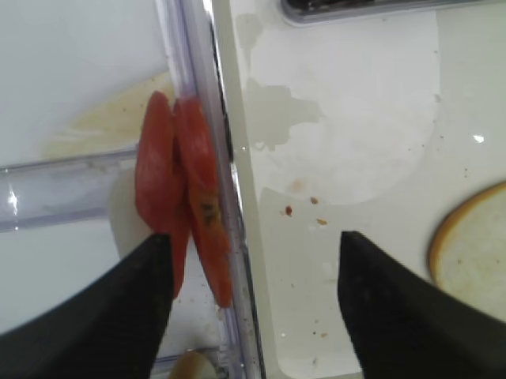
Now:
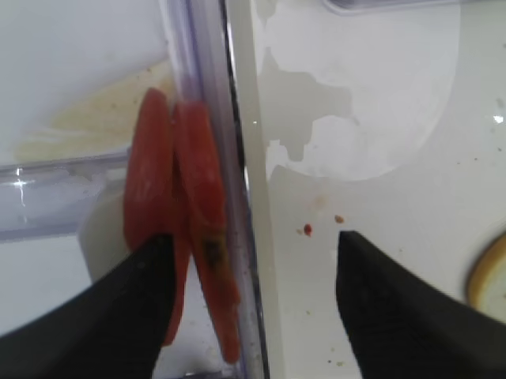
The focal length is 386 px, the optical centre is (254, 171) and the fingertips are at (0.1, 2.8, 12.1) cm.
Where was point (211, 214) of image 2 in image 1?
[207, 180]
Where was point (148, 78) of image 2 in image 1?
[152, 86]
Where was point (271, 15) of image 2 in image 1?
[252, 46]
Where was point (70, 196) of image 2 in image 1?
[88, 185]
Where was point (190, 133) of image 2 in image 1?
[188, 119]
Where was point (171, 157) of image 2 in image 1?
[172, 144]
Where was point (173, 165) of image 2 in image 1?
[173, 151]
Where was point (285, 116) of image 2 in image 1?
[265, 120]
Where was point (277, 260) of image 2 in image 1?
[263, 238]
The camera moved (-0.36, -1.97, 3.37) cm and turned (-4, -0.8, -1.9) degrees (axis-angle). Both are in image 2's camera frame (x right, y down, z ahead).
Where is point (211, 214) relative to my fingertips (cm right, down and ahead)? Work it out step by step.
Match in image 1: (207, 180)
Lens distortion: small
Without the rotation = (207, 180) rotated by (4, 0.8, 1.9) degrees = (213, 152)
Disparity in y = 152 - 214 = -62 px
Pixels from centre = 152 - 171 = -19 px
Depth = (focal length × move down - pixels from centre × move ahead) / disparity = (386 × (-1.97) - (-19) × 3.37) / (-62) = (-760.42 - (-64.03)) / (-62) = -696.39 / (-62) = 11.2 cm
Right of the camera = (x - centre x) × depth / focal length = (211 - 254) × 11.2 / 386 = -1.2 cm
Down from the camera = (y - centre y) × depth / focal length = (214 - 171) × 11.2 / 386 = 1.2 cm
Offset = (right, down, depth) - fingertips = (-1.2, 1.2, 11.2) - (0.1, 2.8, 12.1) = (-1.3, -1.6, -0.9) cm
Between the fingers? maybe
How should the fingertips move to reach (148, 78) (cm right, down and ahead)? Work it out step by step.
Match in image 1: (152, 86)
Lens distortion: small
Without the rotation = (152, 86) rotated by (4, 0.8, 1.9) degrees = (159, 54)
Disparity in y = 54 - 78 = -24 px
Pixels from centre = 54 - 171 = -117 px
Depth = (focal length × move down - pixels from centre × move ahead) / disparity = (386 × (-1.97) - (-117) × 3.37) / (-24) = (-760.42 - (-394.29)) / (-24) = -366.13 / (-24) = 15.3 cm
Right of the camera = (x - centre x) × depth / focal length = (148 - 254) × 15.3 / 386 = -4.2 cm
Down from the camera = (y - centre y) × depth / focal length = (78 - 171) × 15.3 / 386 = -3.7 cm
Offset = (right, down, depth) - fingertips = (-4.2, -3.7, 15.3) - (0.1, 2.8, 12.1) = (-4.3, -6.5, 3.2) cm
Between the fingers? no
